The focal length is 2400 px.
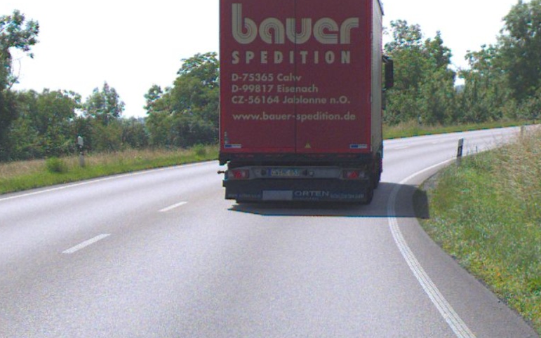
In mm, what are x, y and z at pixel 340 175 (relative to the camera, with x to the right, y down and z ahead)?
(1140, 110, 39232)

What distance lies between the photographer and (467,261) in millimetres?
25798

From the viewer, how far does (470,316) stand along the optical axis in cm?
1863

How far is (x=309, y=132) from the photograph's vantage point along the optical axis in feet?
128

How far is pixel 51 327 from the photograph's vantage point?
17.4 m

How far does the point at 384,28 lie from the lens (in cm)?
3872

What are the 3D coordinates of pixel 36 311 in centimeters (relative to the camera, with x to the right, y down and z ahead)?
(-183, 111, 1879)

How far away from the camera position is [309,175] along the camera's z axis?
3924 centimetres

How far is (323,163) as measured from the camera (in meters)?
42.5

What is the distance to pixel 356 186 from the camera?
128 feet

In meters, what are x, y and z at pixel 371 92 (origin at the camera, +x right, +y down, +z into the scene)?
(1.64, -1.23, 38.98)

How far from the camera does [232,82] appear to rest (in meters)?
38.8
